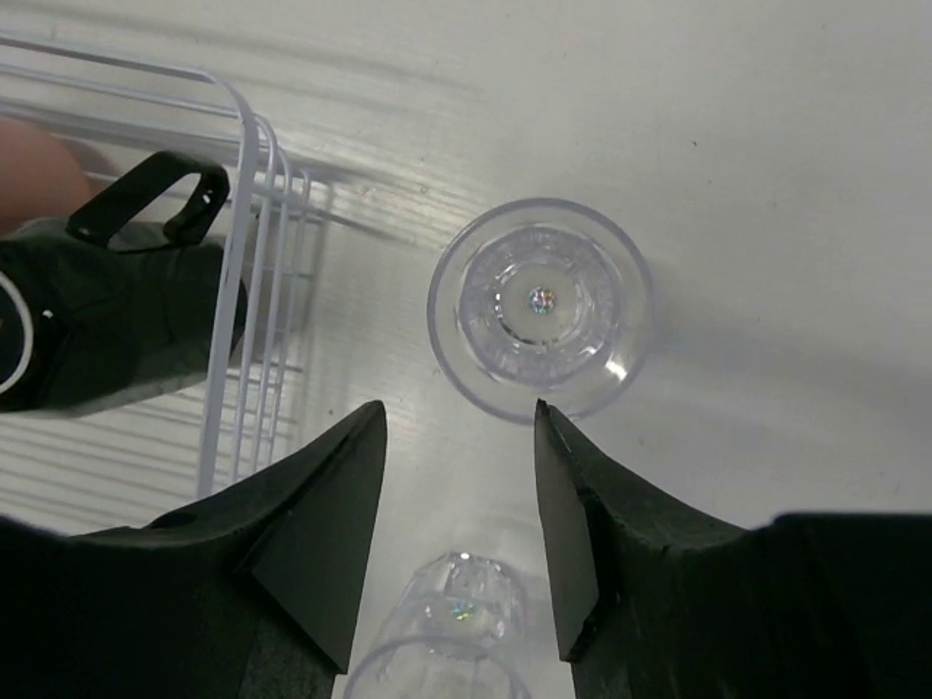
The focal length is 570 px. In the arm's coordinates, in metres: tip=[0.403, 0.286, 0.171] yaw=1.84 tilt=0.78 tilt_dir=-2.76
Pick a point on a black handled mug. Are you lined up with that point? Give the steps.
Black handled mug: at (108, 294)
Spot straight below the gripper: (503, 351)
Offset right in the image ≈ -0.130 m
Offset up in the image ≈ 0.031 m
Image right, in the arm's axes = (cos(yaw), sin(yaw)) = (cos(1.84), sin(1.84)) = (-0.266, 0.964)
Image up, in the arm's axes = (-sin(yaw), cos(yaw)) = (-0.964, -0.266)
Move = offset right × image right + offset up × image up = -0.130 × (-0.266, 0.964) + 0.031 × (-0.964, -0.266) = (0.005, -0.134) m
Goal = tip + move = (0.403, 0.286) + (0.005, -0.134) = (0.408, 0.152) m
Distance to move = √(0.005² + (-0.134)²) = 0.134 m
Lined up (within 0.02 m)? 0.134 ≥ 0.02, so no
